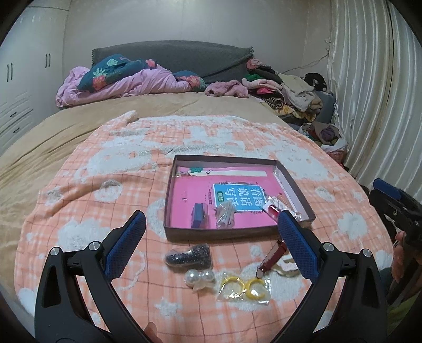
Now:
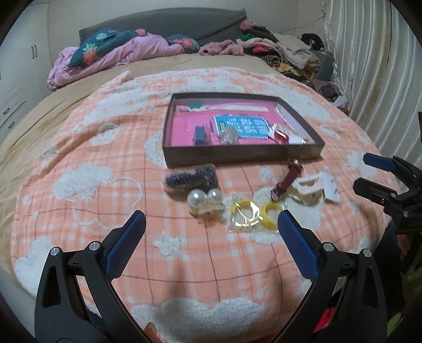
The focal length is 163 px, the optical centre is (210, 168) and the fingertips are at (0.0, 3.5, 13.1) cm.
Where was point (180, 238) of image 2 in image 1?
[176, 303]
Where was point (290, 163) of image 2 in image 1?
[279, 241]
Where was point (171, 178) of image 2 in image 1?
[170, 257]
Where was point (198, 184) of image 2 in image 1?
[194, 263]
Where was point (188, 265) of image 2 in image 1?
[182, 324]
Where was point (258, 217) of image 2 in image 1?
[242, 292]
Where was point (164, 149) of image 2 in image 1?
[164, 227]
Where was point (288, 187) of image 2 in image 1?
[273, 266]
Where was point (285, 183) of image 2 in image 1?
[270, 263]
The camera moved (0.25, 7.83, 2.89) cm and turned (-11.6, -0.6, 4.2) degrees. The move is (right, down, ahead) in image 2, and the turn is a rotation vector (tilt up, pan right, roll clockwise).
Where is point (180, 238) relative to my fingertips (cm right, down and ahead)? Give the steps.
Same point in image 1: (176, 303)
Lens distortion: too large to triangulate
Depth by eye ≈ 18.0 cm
Right of the camera ≈ -3.6 cm
Down from the camera ≈ 8.4 cm
Offset = (right, down, depth) - fingertips = (-3.6, 8.4, 18.0) - (0.0, 3.5, 13.1) = (-3.6, 4.9, 4.9) cm
Is that point where the fingertips would close? no
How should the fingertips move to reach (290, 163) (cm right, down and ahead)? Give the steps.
Same point in image 1: (279, 241)
Lens distortion: too large to triangulate
Depth by eye ≈ 25.0 cm
Right of the camera ≈ 13.5 cm
Down from the camera ≈ -0.7 cm
Offset = (right, down, depth) - fingertips = (13.5, -0.7, 25.0) - (0.0, 3.5, 13.1) = (13.5, -4.2, 11.9) cm
Is that point where the fingertips would close? no
